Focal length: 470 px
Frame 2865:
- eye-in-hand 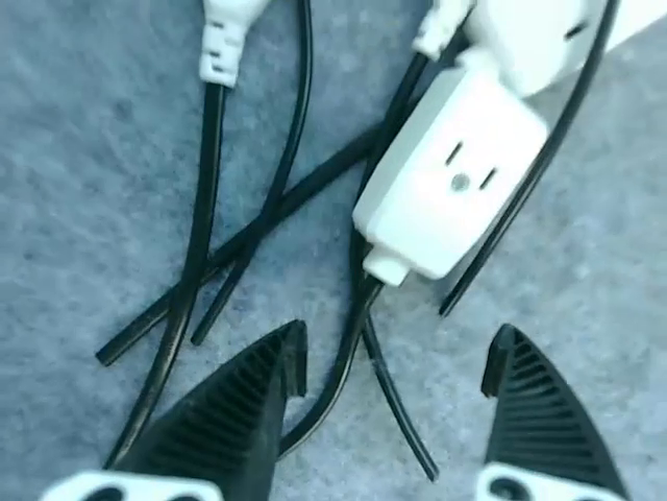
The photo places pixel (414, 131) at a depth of 117 mm.
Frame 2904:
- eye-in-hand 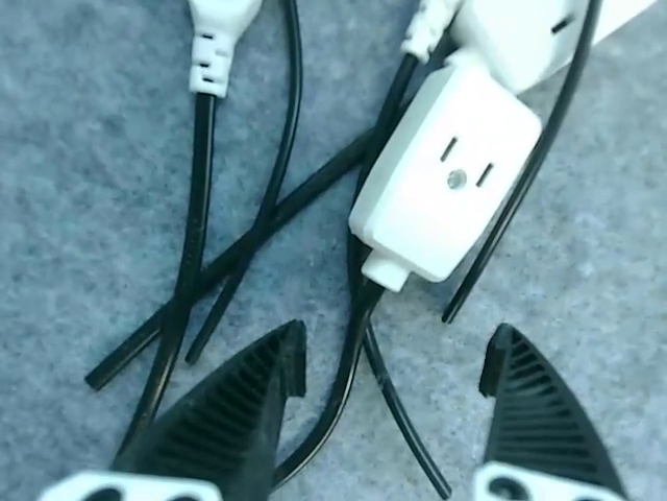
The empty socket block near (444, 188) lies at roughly 112 mm from the camera.
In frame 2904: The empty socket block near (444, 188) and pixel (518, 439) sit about 56 mm from each other.
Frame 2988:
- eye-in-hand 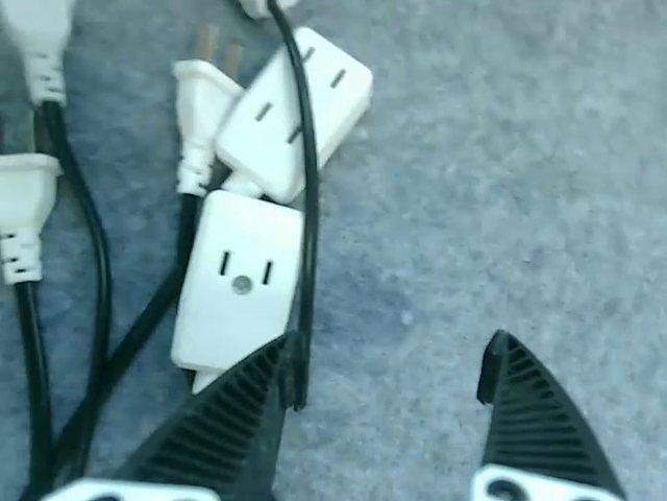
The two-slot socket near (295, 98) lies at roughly 140 mm from the camera.
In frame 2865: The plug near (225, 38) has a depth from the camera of 120 mm.
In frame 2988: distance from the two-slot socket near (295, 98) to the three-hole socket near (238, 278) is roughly 56 mm
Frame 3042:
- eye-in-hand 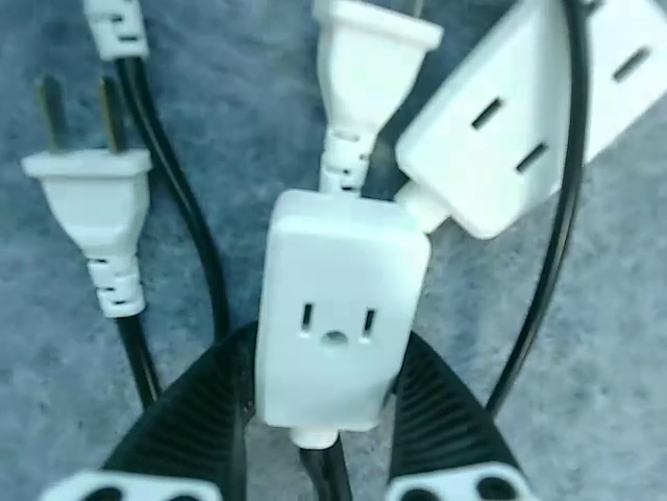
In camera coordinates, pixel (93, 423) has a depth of 127 mm.
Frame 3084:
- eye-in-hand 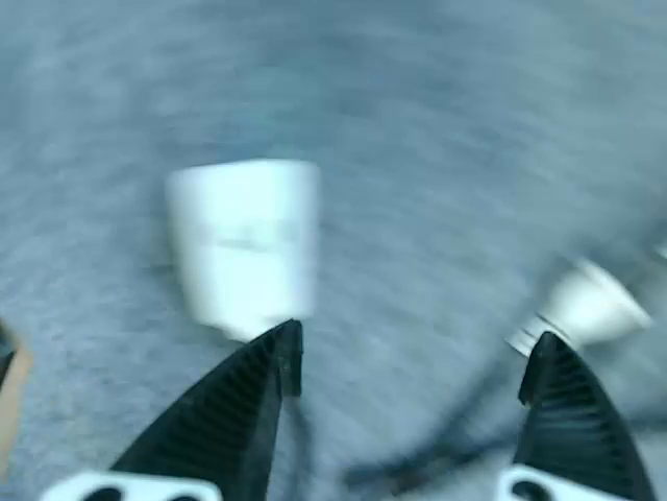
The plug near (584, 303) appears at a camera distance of 152 mm.
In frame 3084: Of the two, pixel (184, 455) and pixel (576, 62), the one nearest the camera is pixel (184, 455).
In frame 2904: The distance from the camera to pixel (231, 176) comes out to 130 mm.
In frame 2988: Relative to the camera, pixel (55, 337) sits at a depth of 141 mm.
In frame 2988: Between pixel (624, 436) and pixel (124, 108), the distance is 193 mm.
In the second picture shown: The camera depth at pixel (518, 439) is 85 mm.
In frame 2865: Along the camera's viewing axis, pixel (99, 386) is 137 mm out.
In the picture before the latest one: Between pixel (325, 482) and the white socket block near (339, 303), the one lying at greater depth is pixel (325, 482).
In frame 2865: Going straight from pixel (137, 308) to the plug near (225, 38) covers 77 mm.
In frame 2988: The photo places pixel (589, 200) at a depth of 162 mm.
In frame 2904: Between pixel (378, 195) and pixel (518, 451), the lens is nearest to pixel (518, 451).
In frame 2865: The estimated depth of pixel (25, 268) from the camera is 131 mm.
